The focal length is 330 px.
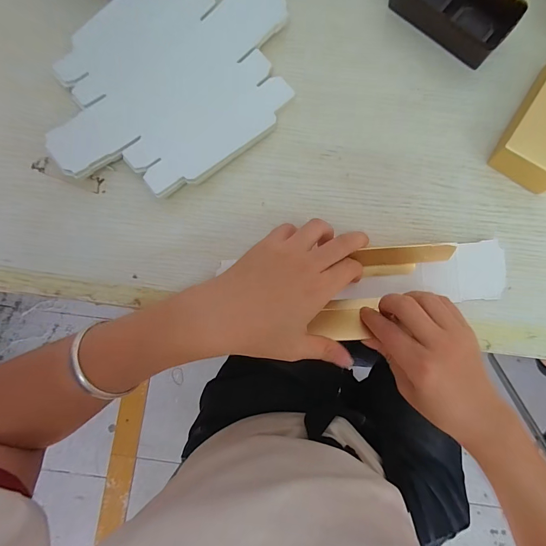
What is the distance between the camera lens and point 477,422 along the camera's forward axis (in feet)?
0.731

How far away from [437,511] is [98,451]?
99.4 cm

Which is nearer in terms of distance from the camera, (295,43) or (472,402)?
(472,402)

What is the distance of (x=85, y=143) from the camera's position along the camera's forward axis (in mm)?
313

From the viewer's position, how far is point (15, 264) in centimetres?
32.7

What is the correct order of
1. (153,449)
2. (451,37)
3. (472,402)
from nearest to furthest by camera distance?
(472,402), (451,37), (153,449)

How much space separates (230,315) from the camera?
0.705ft

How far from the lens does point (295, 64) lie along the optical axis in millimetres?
312

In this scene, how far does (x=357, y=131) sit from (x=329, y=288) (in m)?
0.163

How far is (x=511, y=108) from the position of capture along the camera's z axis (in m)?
0.284

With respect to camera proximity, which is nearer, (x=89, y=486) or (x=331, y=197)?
(x=331, y=197)

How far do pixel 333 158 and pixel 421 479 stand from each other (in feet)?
1.353

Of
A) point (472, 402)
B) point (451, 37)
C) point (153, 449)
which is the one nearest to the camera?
point (472, 402)

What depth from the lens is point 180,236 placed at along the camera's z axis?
30.9cm

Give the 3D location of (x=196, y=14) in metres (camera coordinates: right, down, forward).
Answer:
(-0.070, -0.241, 0.317)

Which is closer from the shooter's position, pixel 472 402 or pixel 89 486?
pixel 472 402

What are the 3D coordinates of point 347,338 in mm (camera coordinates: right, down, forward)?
(62, 53, 261)

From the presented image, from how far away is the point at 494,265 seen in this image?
26.5 centimetres

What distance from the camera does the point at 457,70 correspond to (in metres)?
0.298

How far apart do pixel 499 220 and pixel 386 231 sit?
0.103 m

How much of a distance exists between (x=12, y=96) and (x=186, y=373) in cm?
83.6

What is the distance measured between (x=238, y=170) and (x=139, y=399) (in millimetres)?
944

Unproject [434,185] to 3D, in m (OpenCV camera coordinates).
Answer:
(0.150, -0.080, 0.287)
